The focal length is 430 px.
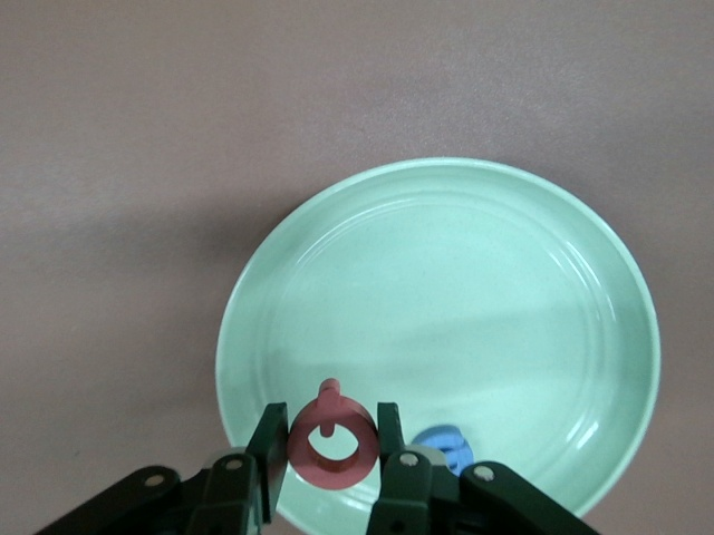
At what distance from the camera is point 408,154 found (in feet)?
0.65

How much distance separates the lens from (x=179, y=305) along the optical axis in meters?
0.21

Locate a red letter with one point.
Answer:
(331, 440)

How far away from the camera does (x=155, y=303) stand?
21.4 cm

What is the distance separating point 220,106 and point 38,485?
8.99 inches

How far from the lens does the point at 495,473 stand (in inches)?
4.18

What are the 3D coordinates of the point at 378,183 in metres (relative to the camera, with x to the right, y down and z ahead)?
(0.008, -0.036, 0.180)

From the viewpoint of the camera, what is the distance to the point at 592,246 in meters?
0.19

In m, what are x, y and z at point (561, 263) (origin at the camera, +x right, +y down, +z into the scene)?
(0.094, -0.003, 0.200)

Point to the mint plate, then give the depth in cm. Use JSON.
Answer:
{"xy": [502, 256], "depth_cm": 20.2}

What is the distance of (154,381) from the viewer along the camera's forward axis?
0.22 m

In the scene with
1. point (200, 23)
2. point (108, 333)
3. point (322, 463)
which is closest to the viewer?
point (322, 463)

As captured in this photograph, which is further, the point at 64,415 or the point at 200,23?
the point at 64,415

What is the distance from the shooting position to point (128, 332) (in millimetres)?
217

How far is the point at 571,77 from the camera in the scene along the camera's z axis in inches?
7.44

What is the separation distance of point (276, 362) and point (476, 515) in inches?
5.15

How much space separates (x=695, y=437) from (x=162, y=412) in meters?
0.28

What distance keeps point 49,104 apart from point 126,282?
0.09 metres

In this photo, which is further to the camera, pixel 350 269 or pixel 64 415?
pixel 64 415
